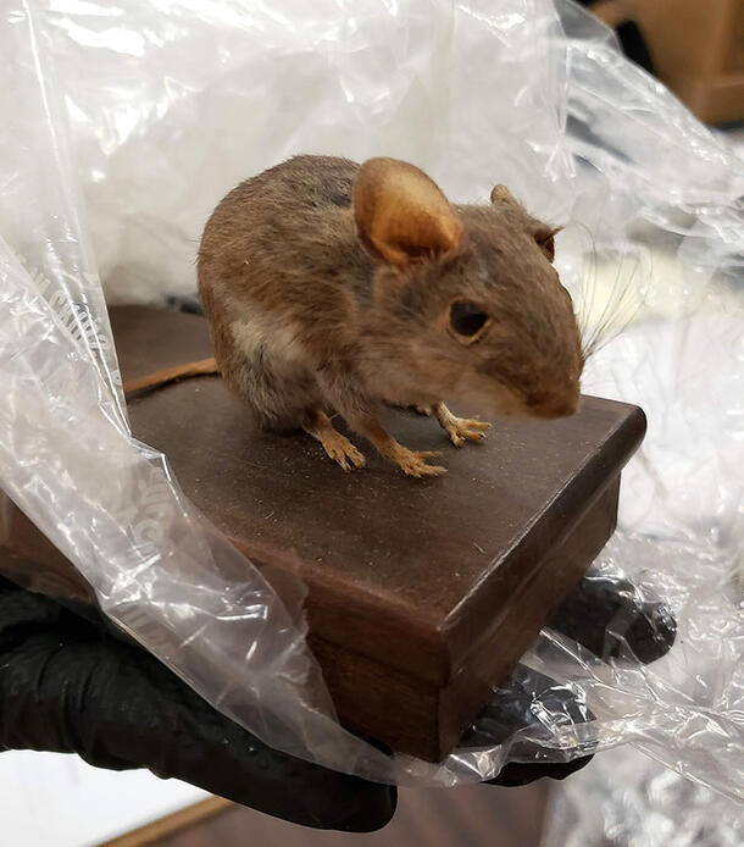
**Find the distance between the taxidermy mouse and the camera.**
24.5 centimeters

